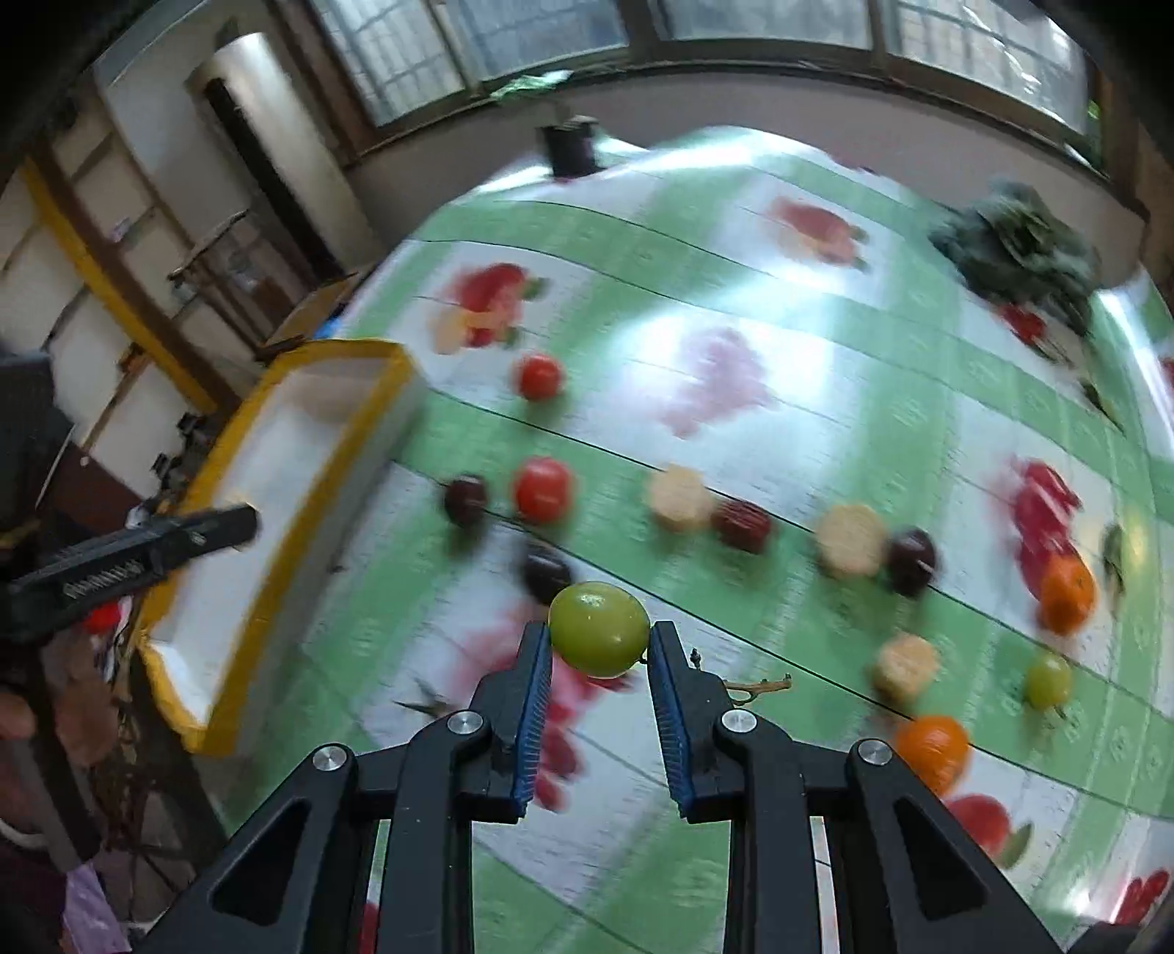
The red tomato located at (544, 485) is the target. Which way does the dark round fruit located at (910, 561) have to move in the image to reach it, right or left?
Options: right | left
left
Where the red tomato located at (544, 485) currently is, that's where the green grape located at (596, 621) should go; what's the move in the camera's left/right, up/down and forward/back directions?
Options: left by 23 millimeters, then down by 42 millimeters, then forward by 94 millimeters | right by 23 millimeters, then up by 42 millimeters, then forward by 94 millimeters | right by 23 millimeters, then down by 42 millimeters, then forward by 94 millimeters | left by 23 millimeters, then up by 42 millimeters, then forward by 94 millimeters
left by 23 millimeters, then up by 42 millimeters, then forward by 94 millimeters
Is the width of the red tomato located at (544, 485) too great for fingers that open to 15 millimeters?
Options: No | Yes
Yes
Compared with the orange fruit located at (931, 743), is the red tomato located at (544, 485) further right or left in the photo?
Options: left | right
left
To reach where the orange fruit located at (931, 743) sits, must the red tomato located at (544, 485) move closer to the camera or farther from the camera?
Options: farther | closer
closer
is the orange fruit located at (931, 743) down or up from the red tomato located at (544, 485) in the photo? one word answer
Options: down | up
down
